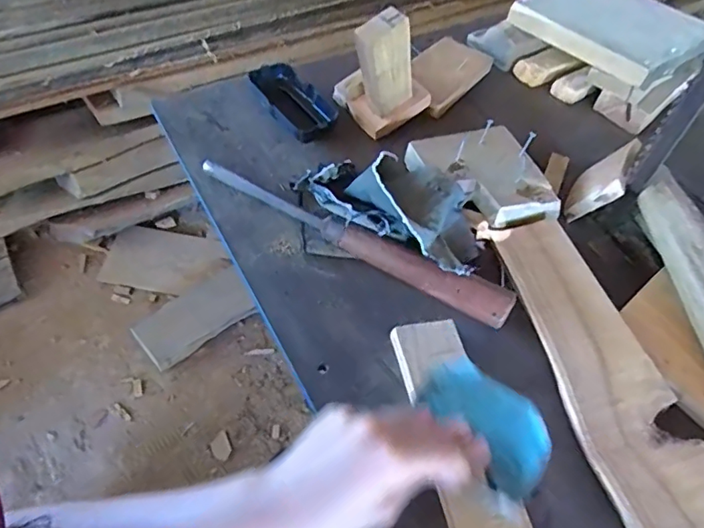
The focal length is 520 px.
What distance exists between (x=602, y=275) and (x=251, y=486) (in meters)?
0.33

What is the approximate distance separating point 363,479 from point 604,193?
32.8cm

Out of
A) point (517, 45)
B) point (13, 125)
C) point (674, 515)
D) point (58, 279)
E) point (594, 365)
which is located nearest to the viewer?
point (674, 515)

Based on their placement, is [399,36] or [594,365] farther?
[399,36]

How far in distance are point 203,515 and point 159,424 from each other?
0.84 metres

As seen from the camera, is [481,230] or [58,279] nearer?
[481,230]

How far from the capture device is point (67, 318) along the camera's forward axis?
1.18m

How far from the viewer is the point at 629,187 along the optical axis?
1.473ft

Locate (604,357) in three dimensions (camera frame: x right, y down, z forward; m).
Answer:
(0.182, 0.068, 0.385)

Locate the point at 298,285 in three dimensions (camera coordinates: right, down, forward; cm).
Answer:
(-4.4, 1.7, 42.2)

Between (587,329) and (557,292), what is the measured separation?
0.116 ft

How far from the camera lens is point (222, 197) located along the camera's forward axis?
46.8 cm

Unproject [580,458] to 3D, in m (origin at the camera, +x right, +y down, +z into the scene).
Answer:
(0.153, 0.131, 0.356)

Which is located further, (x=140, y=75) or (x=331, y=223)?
(x=140, y=75)

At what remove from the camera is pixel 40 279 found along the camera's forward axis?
47.39 inches

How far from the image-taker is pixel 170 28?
4.219 ft

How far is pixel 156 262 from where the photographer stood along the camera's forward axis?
1.28 metres

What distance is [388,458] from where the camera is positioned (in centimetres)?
29.5

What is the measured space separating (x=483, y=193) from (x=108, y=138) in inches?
44.46

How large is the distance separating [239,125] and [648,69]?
0.42 m

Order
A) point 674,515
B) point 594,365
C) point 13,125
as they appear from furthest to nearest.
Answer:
1. point 13,125
2. point 594,365
3. point 674,515

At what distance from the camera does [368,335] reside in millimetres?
401

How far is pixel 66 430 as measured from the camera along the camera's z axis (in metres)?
1.04
